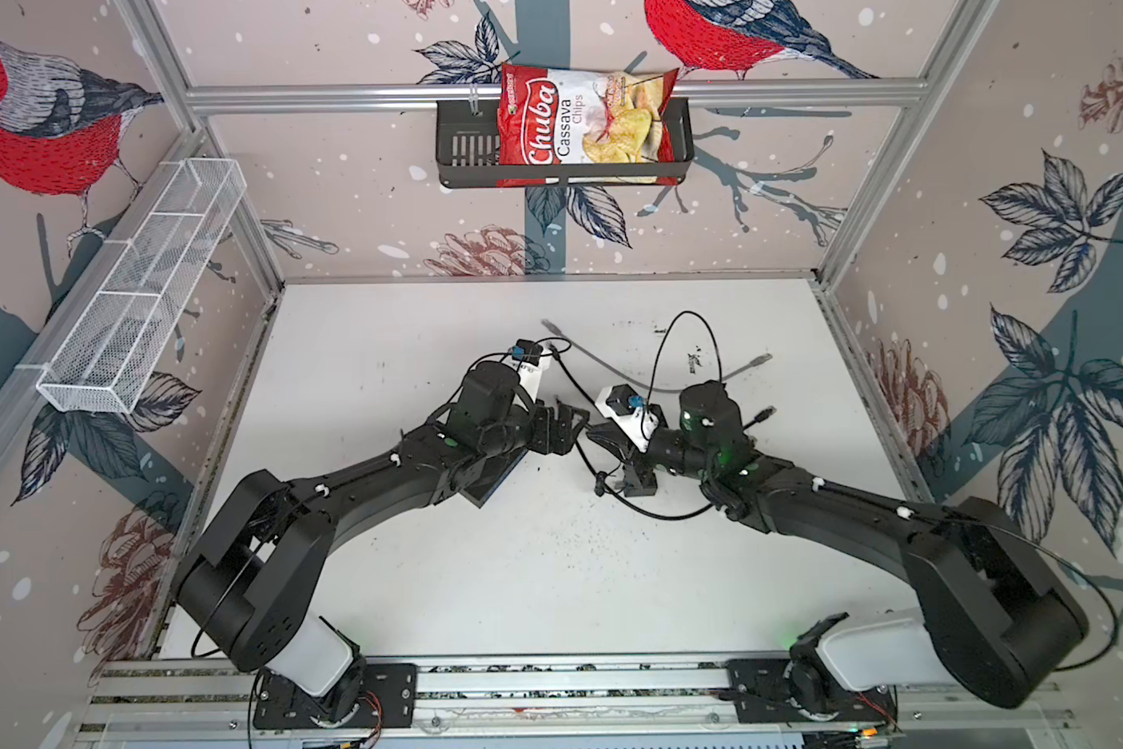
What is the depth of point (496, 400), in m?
0.69
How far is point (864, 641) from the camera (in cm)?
58.0
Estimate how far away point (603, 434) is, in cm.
81.2
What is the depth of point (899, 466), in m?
0.99
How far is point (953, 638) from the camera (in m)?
0.45
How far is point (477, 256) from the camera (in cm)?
126.0
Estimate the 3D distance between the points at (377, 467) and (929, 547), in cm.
47.3
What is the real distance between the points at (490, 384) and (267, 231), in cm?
76.9
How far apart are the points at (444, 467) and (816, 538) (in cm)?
38.6
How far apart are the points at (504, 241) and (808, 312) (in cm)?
64.6
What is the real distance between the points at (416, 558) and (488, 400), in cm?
34.1
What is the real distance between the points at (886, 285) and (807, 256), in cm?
19.5
